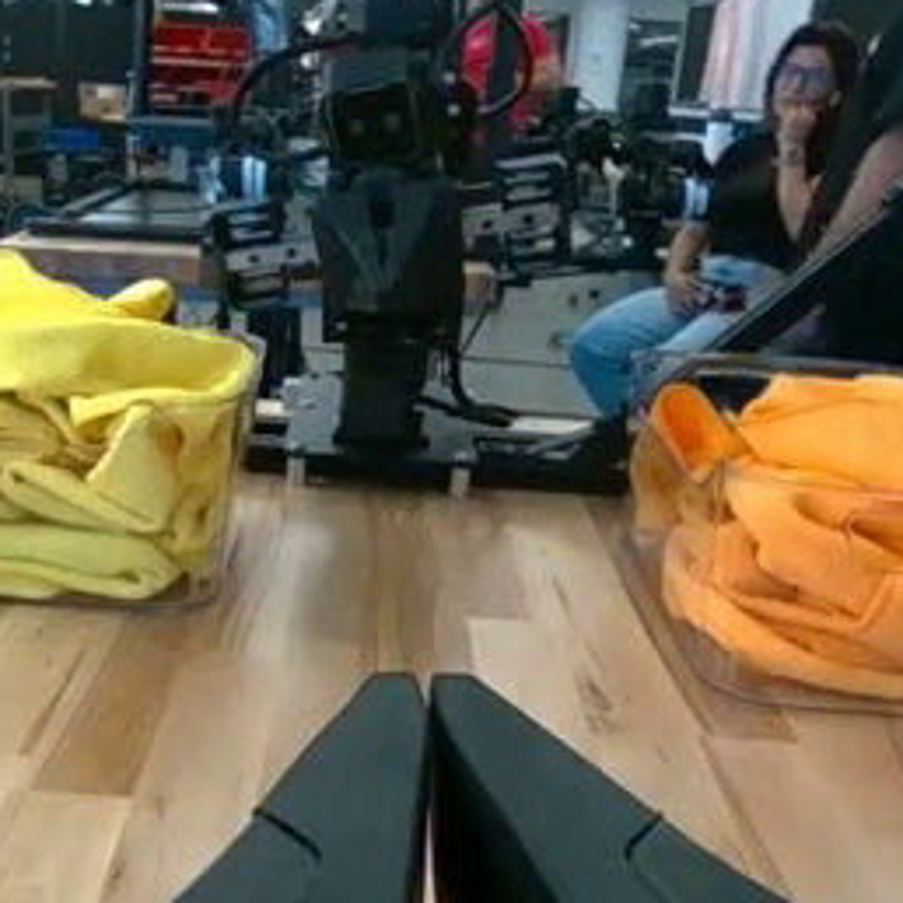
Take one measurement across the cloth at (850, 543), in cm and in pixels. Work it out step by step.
Real size: about 14.9 cm
Endpoints: (850, 379), (850, 691)
Apparent size = 691 - 379 = 312 px
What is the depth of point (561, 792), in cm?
7.8
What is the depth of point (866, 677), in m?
0.49
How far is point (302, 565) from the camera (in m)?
0.62
